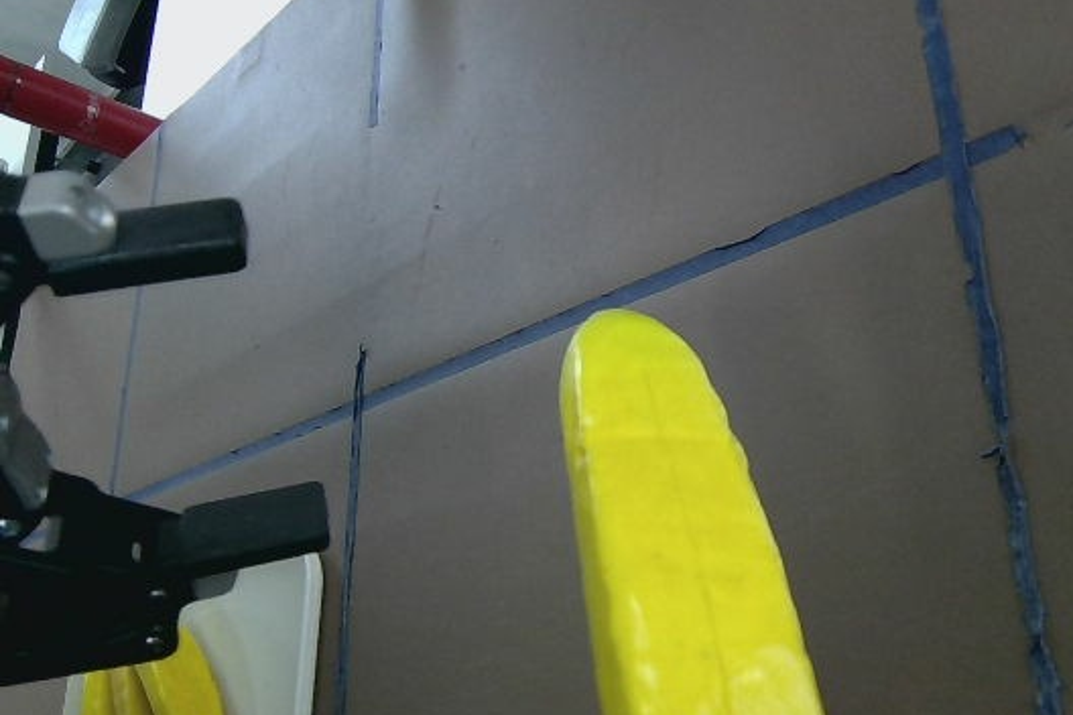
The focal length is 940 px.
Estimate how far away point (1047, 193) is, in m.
0.325
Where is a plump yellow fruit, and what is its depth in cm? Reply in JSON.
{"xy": [712, 707], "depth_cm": 12.0}
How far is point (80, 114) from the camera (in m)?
1.133
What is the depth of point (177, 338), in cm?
81.9
